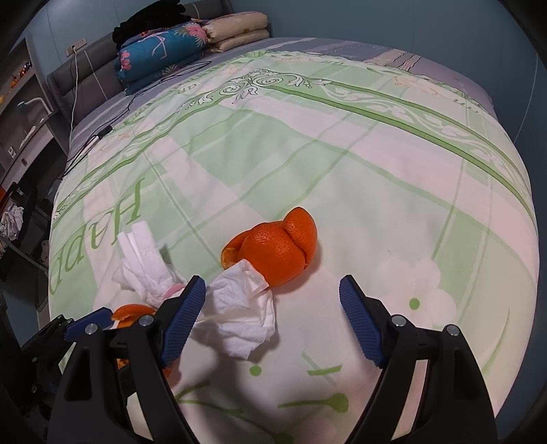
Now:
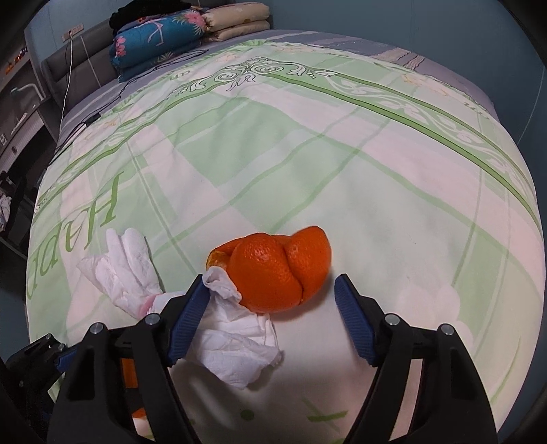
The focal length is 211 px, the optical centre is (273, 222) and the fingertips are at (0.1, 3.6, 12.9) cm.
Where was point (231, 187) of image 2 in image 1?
[241, 186]
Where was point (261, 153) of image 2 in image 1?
[265, 158]
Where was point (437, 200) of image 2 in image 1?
[417, 189]
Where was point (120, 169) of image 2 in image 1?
[140, 176]
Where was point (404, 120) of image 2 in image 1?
[391, 121]
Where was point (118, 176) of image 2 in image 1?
[139, 182]
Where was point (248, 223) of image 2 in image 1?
[256, 213]
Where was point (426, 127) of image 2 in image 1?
[412, 125]
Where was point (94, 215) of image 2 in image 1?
[120, 216]
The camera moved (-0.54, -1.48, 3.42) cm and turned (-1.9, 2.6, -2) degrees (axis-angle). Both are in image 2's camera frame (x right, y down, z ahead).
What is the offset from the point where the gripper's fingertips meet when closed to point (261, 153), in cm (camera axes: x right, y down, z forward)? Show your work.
In image 1: (265, 158)
Lens distortion: small
With the camera's turn undone = (265, 158) rotated by (1.9, -2.6, 2) degrees = (258, 150)
Disparity in x = 258 − 261 = -3 px, too small to triangulate
Depth by eye ≈ 19.3 cm
Right of the camera ≈ -1.1 cm
Down from the camera ≈ -6.5 cm
From the fingertips = (right, down, depth) − fingertips = (-1.1, -6.5, 19.3) − (0.1, 3.6, 12.9) = (-1.2, -10.1, 6.4) cm
Between the fingers? no
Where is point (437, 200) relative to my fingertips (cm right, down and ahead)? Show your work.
In image 1: (417, 189)
Lens distortion: too large to triangulate
Depth by eye ≈ 13.6 cm
Right of the camera ≈ 13.7 cm
Down from the camera ≈ -1.8 cm
From the fingertips = (right, down, depth) − fingertips = (13.7, -1.8, 13.6) − (0.1, 3.6, 12.9) = (13.6, -5.4, 0.7) cm
Between the fingers? no
